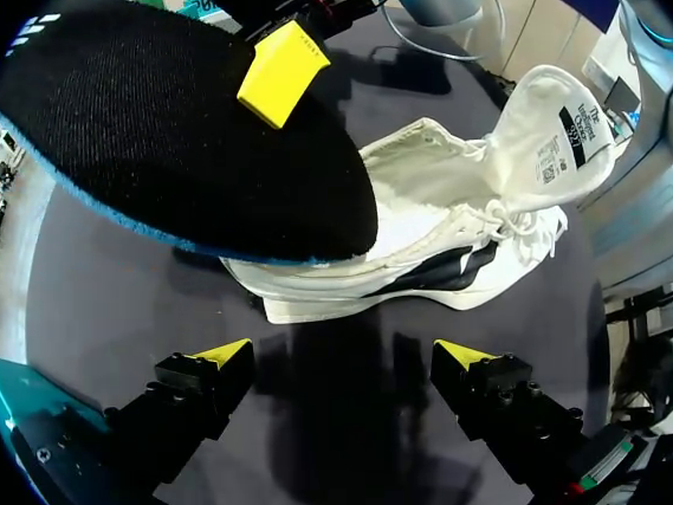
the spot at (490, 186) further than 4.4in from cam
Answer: yes
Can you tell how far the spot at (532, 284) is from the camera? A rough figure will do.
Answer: The spot at (532, 284) sits about 20cm away.
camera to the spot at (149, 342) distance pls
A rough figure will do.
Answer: 18cm from the camera.
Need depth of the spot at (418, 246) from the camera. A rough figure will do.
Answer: 11cm.
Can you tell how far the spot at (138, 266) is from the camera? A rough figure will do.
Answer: Close to 20cm.
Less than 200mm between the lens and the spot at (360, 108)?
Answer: no
